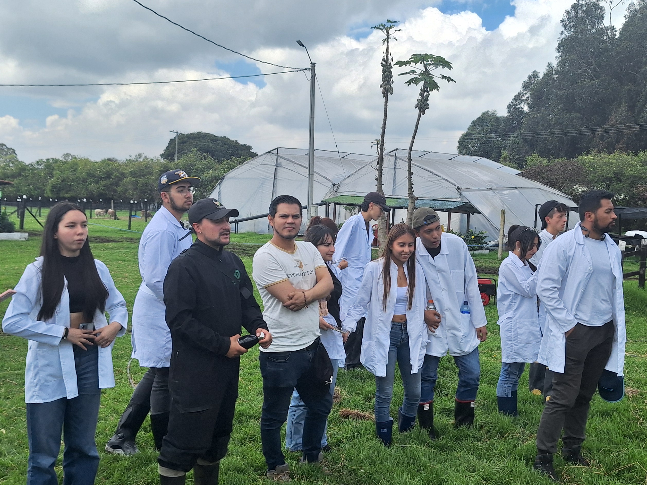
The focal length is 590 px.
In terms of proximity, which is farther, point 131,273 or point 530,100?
point 530,100

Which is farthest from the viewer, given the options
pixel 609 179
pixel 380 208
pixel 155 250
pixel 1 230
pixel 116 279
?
pixel 609 179

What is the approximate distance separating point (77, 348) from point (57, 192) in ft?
162

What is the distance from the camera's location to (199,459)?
328 cm

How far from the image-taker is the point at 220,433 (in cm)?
326

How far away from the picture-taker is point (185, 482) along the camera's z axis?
326cm

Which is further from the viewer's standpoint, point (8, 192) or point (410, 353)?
point (8, 192)

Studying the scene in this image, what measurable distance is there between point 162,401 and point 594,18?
58135 millimetres

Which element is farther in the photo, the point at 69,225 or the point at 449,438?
the point at 449,438

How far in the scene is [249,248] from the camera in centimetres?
2250

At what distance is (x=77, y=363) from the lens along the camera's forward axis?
3.12 meters

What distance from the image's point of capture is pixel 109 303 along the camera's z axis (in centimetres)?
332

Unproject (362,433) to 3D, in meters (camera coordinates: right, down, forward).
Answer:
(0.30, 1.49, 4.60)

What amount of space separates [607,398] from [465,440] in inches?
42.6

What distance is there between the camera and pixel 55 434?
306 cm

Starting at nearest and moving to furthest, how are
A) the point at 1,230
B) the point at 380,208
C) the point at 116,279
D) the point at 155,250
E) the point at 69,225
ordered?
the point at 69,225 < the point at 155,250 < the point at 380,208 < the point at 116,279 < the point at 1,230

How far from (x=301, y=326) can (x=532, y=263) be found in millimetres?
2697

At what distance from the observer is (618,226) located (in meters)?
24.4

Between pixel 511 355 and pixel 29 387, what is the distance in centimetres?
366

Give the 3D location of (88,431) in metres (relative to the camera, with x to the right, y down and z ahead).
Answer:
(-1.23, 0.99, 3.16)

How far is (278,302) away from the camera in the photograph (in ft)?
11.8

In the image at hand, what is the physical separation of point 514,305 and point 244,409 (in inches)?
98.9

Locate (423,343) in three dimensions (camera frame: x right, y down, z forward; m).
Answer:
(0.72, 0.72, 4.22)
